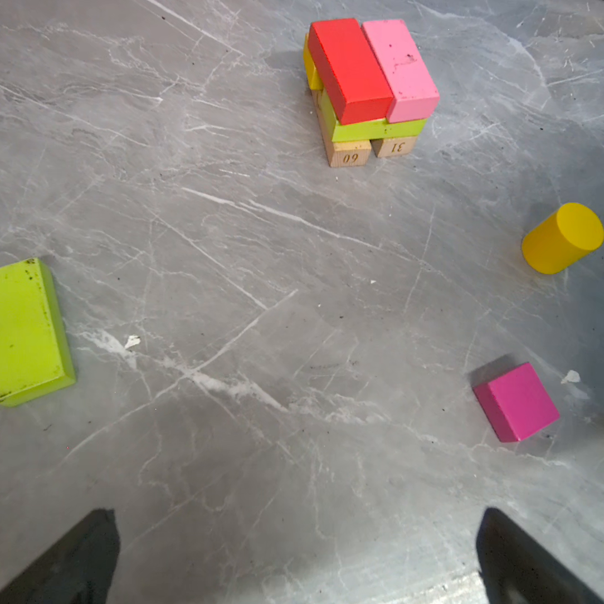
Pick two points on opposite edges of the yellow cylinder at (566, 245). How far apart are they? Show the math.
Actual size ≈ 2.8 cm
Edge pixels: (548, 218), (576, 260)
Size in the image = √((576 − 548)² + (260 − 218)²) = 50 px
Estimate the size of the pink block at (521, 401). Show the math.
Actual size ≈ 3.3 cm
Edge pixels: (488, 419), (544, 389)
Size in the image = √((544 − 488)² + (419 − 389)²) = 64 px
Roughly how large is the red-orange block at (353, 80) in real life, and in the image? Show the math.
Actual size ≈ 6.3 cm
Edge pixels: (328, 20), (371, 120)
Size in the image = √((371 − 328)² + (120 − 20)²) = 109 px
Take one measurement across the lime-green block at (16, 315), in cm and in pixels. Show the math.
Actual size ≈ 6.2 cm
Edge pixels: (5, 266), (36, 397)
Size in the image = √((36 − 5)² + (397 − 266)²) = 135 px
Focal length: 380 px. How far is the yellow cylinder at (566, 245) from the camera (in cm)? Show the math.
Depth = focal length × actual size ÷ size in the image = 380 × 2.8 ÷ 50 = 21.3 cm
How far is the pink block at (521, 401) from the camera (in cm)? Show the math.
Depth = focal length × actual size ÷ size in the image = 380 × 3.3 ÷ 64 = 19.6 cm
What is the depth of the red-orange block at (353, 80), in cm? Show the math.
Depth = focal length × actual size ÷ size in the image = 380 × 6.3 ÷ 109 = 22.0 cm
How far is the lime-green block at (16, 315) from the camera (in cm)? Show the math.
Depth = focal length × actual size ÷ size in the image = 380 × 6.2 ÷ 135 = 17.5 cm
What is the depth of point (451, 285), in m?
0.230
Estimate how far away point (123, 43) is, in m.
0.257
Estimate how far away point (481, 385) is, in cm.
20.2
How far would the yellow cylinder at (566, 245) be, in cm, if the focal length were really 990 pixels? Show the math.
Depth = focal length × actual size ÷ size in the image = 990 × 2.8 ÷ 50 = 55.4 cm
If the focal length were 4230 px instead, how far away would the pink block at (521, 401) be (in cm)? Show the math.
Depth = focal length × actual size ÷ size in the image = 4230 × 3.3 ÷ 64 = 218.1 cm
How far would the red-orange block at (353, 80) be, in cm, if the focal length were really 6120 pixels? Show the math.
Depth = focal length × actual size ÷ size in the image = 6120 × 6.3 ÷ 109 = 353.7 cm
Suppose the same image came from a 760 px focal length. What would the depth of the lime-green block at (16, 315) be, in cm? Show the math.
Depth = focal length × actual size ÷ size in the image = 760 × 6.2 ÷ 135 = 34.9 cm
